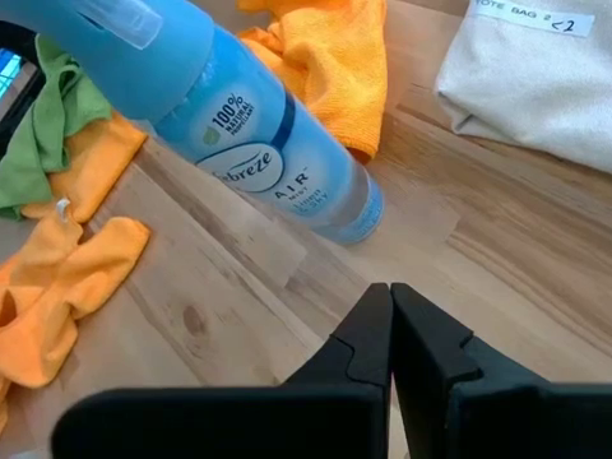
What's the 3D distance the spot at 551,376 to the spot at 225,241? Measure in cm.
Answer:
27.3 centimeters
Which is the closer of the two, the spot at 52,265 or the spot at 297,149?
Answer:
the spot at 297,149
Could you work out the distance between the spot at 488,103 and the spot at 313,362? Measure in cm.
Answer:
23.5 centimeters
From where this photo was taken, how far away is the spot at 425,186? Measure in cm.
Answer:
29.0 centimeters
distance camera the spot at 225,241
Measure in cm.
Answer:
37.7 centimeters
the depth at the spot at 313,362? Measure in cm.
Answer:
6.6 centimeters
